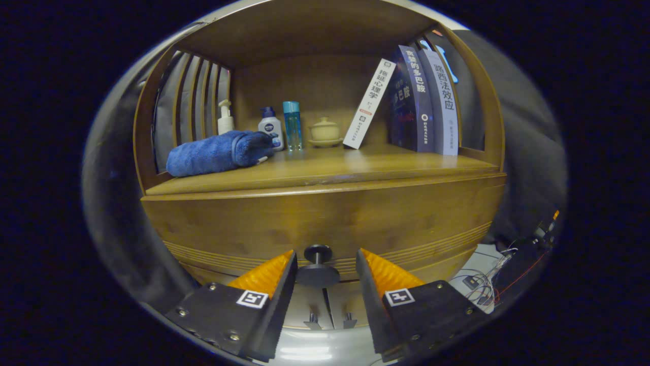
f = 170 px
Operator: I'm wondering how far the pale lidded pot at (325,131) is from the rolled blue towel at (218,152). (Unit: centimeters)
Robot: 24.0 cm
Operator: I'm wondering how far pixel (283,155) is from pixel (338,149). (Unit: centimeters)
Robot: 10.9 cm
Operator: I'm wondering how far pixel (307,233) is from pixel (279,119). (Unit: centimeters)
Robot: 39.8 cm
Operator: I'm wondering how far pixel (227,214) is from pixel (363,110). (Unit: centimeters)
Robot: 29.6 cm
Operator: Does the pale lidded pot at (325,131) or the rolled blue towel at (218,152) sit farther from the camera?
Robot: The pale lidded pot
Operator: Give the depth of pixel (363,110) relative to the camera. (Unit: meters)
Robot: 0.279 m
